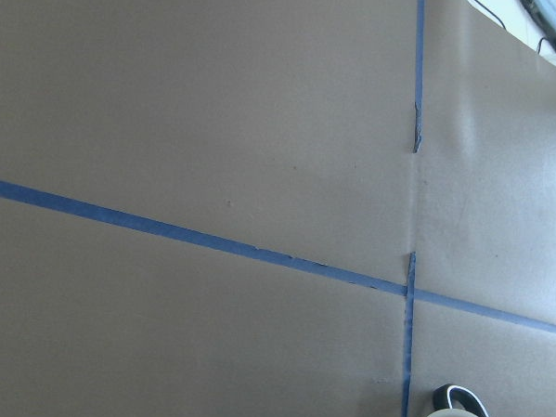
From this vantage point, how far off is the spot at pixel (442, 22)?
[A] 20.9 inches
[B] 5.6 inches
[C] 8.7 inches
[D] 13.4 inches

A

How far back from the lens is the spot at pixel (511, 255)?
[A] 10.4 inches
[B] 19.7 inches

B

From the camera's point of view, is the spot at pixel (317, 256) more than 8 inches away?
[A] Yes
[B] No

A

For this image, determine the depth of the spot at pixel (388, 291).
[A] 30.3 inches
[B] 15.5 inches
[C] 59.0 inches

B

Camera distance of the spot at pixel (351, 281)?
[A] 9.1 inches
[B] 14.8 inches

B

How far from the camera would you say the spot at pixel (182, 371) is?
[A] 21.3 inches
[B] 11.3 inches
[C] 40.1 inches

B

